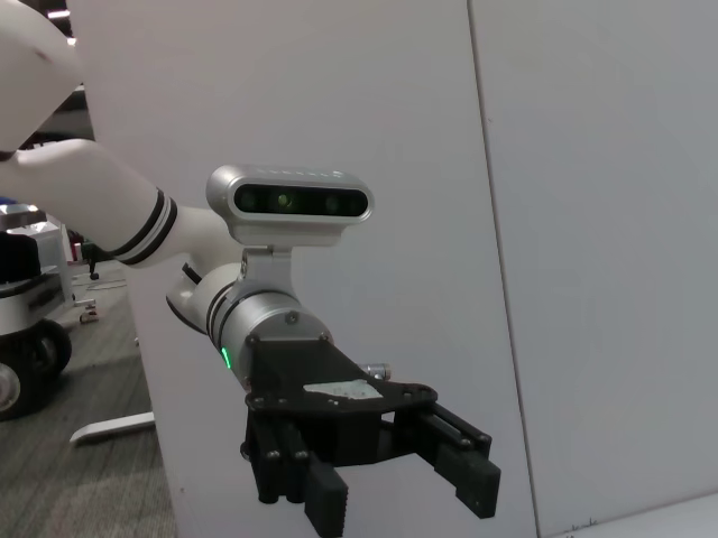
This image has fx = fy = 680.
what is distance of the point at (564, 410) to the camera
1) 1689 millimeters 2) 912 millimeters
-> 2)
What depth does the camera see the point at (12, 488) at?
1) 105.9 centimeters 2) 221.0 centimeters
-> 2)
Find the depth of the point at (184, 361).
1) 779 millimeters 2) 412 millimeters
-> 1)
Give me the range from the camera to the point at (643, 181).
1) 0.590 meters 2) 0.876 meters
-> 2)
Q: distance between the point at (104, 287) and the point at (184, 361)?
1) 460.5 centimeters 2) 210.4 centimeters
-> 1)
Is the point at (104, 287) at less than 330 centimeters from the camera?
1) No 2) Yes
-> 1)
